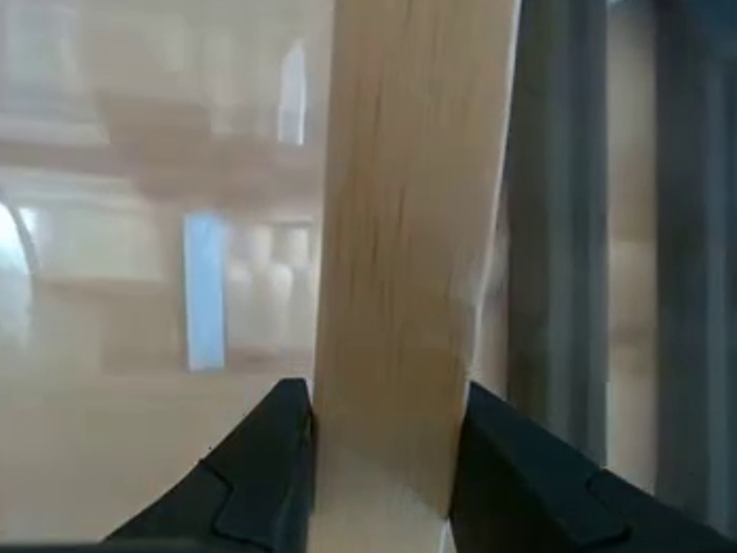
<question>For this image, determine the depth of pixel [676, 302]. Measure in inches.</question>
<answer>approximately 8.6in</answer>
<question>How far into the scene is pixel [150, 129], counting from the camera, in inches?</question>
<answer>approximately 6.8in</answer>
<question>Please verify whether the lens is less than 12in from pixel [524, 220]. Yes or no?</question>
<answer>yes</answer>
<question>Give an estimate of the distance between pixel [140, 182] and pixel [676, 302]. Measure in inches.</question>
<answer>approximately 6.4in</answer>
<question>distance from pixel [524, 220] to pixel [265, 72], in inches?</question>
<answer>approximately 3.4in</answer>
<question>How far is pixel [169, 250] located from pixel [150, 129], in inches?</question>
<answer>approximately 1.2in</answer>
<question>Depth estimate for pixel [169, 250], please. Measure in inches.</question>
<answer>approximately 6.7in</answer>
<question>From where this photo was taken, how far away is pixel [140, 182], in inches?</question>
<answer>approximately 6.7in</answer>
